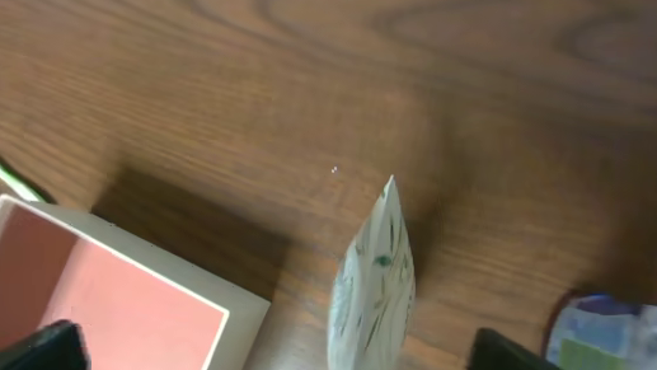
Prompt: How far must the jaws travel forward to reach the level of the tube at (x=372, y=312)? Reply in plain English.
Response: 23 mm along the approach axis.

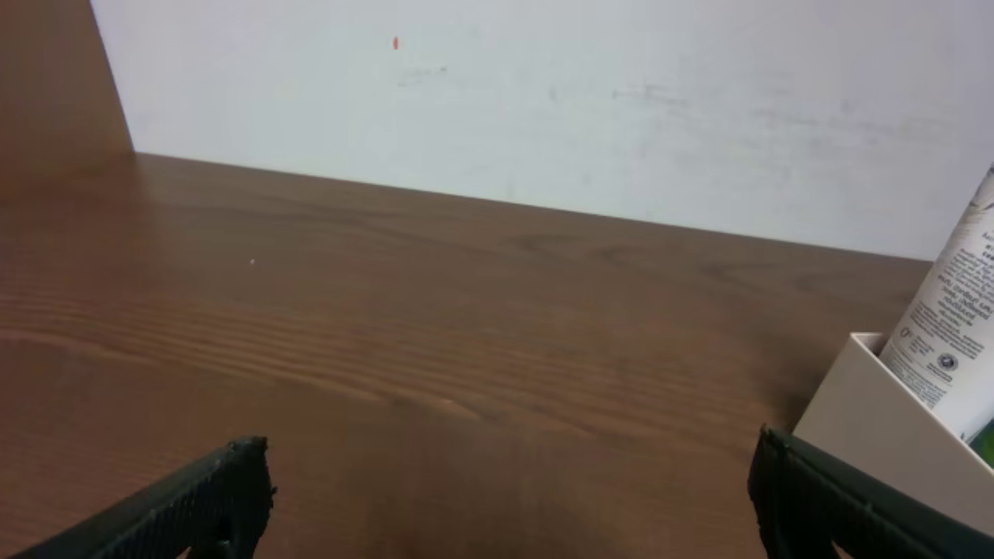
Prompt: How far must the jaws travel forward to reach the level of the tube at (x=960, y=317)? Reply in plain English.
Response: 127 mm along the approach axis.

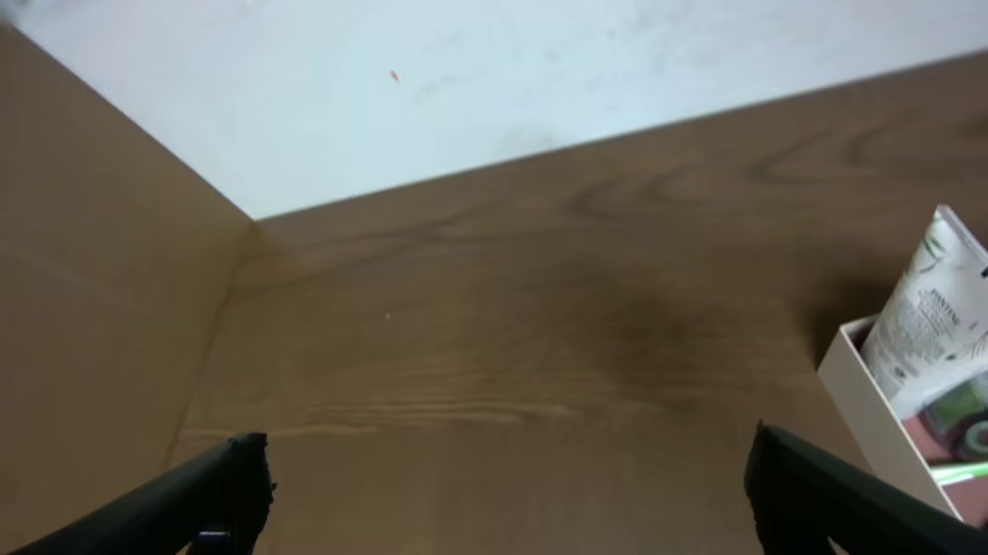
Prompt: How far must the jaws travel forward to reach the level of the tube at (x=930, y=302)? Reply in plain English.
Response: 165 mm along the approach axis.

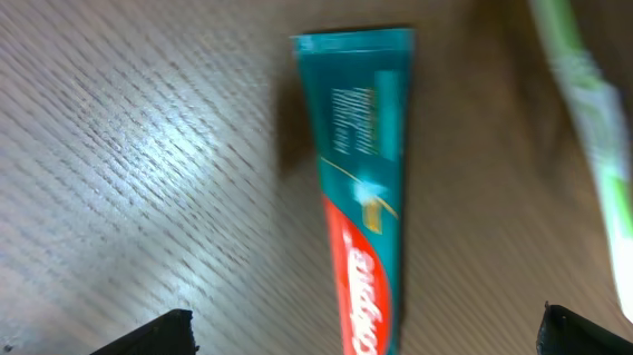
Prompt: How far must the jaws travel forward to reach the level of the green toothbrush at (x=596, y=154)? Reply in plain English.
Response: 60 mm along the approach axis.

